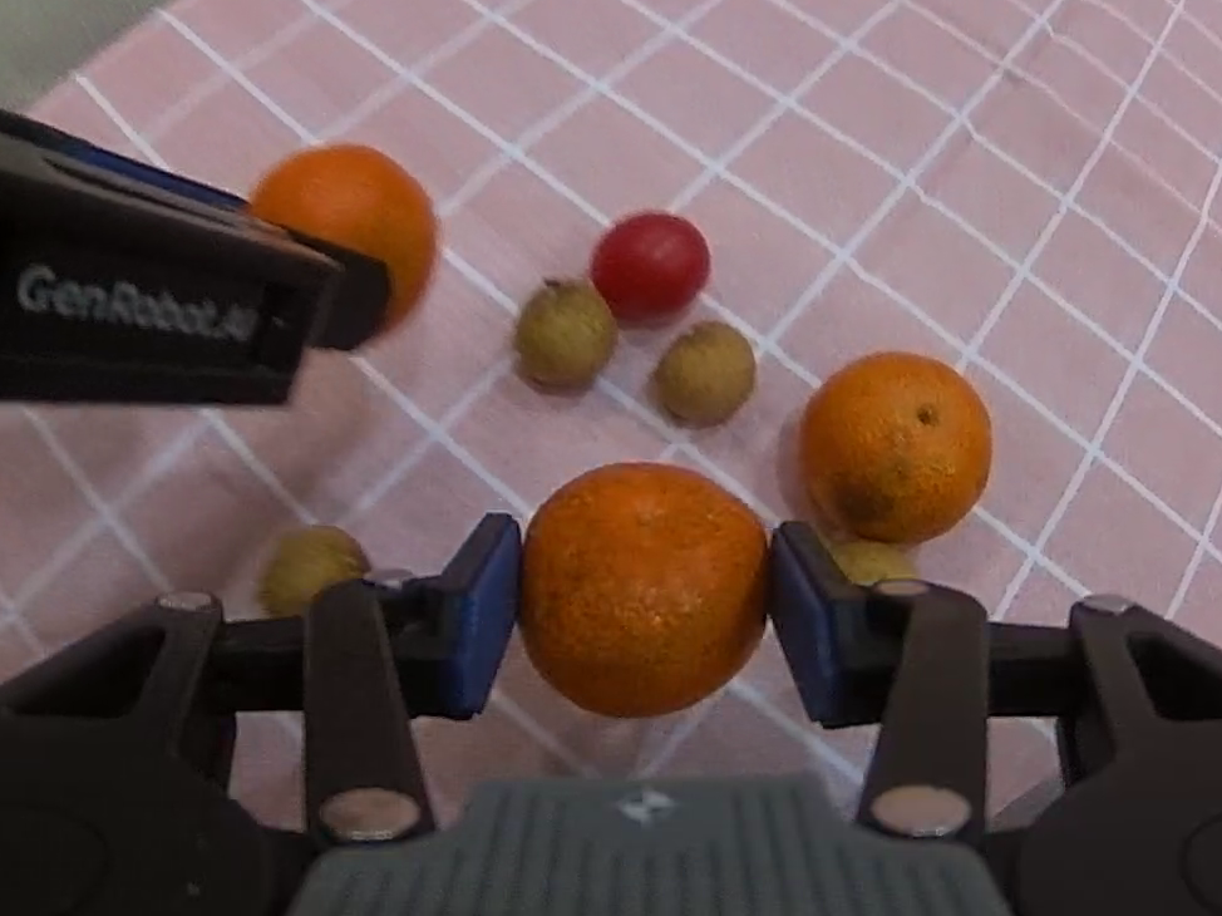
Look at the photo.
**A rope from the camera is just long enough to reach the red cherry tomato at (x=651, y=264). Would it reach the orange at (x=645, y=564) too?**
yes

**If a point cloud filter discards everything nearer than a cutoff distance, which of the orange at (x=645, y=564) or the red cherry tomato at (x=651, y=264) could survive while the other is cut?**
the red cherry tomato

